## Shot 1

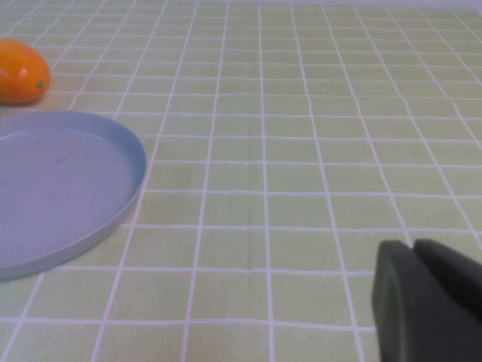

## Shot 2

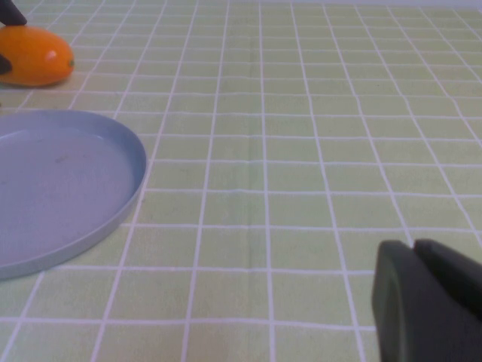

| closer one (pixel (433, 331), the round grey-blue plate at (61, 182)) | Pixel (433, 331) |
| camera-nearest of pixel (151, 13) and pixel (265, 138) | Pixel (265, 138) |
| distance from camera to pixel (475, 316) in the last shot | 8.0 centimeters |
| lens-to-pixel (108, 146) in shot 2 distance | 44.4 centimeters |
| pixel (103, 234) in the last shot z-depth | 34.1 centimeters |
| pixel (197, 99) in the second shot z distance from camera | 52.8 centimeters |
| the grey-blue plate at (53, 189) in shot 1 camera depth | 39.3 centimeters |
